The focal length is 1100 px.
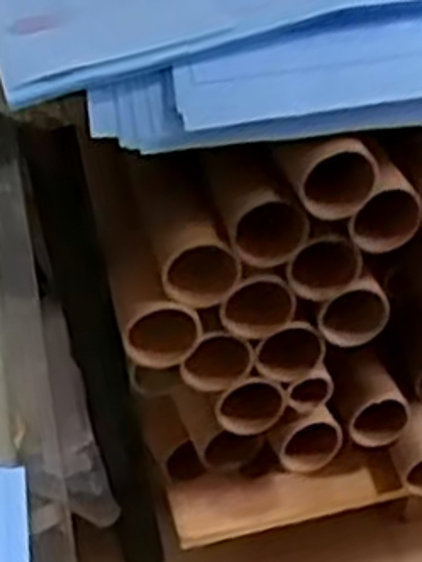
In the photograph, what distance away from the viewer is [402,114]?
3.469 feet

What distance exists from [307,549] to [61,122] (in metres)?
0.945

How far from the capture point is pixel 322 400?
4.388ft

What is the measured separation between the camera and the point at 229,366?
1.278m

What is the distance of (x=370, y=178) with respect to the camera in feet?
3.681

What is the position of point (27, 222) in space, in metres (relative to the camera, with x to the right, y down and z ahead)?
(-0.202, -0.065, 1.246)

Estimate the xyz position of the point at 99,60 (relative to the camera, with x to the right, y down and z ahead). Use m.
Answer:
(-0.104, -0.208, 1.043)

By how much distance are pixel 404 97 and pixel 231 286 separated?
291 mm

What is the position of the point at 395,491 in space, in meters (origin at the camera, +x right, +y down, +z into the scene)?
(0.259, 0.296, 1.520)

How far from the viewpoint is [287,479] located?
149.1cm

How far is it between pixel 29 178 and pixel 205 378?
0.998 feet

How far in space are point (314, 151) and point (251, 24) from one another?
14.0cm

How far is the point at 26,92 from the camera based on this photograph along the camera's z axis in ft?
3.377

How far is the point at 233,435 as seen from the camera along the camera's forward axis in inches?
55.05

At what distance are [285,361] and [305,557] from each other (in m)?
0.604

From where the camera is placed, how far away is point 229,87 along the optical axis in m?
1.030

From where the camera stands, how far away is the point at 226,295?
3.956 feet
